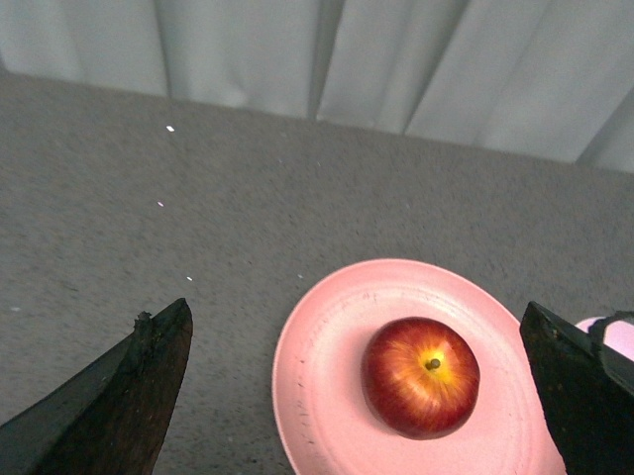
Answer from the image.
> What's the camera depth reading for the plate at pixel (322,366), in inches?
12.5 inches
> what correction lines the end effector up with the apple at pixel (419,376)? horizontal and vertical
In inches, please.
Right: 2.2 inches, then down: 5.2 inches
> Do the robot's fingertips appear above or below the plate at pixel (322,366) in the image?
Above
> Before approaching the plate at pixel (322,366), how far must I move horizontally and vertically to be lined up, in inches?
Left: 0.2 inches, then down: 7.0 inches
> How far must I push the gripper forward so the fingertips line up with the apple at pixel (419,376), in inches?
3.8 inches
